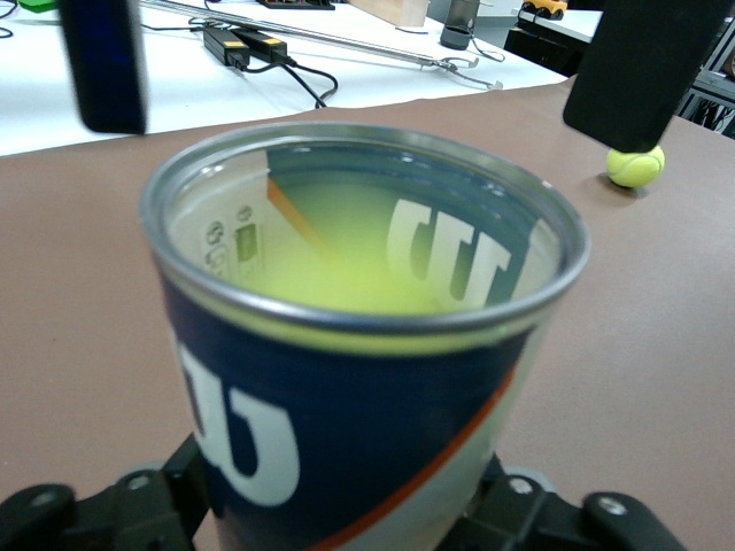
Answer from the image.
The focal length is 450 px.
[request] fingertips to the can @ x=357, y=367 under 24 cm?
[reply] yes
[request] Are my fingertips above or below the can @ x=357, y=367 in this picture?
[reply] below
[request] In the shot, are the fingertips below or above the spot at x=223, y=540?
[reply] above
